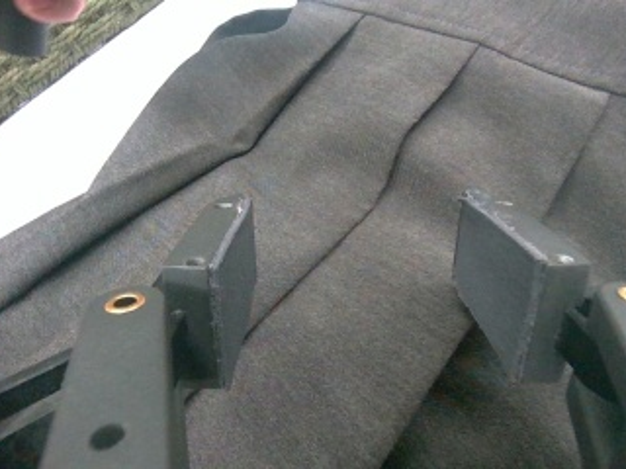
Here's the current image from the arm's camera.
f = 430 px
**Give the depth of pixel [499, 255] relative to the camera. Answer in centimetres. Return JSON.**
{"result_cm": 8.7}

**What's the length of the vector from pixel [499, 255] to pixel [167, 190]? Answer in centimetres. Return JSON.**
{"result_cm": 13.6}

**what depth is pixel [229, 75] at
Answer in centimetres. Return JSON.**
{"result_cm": 19.1}

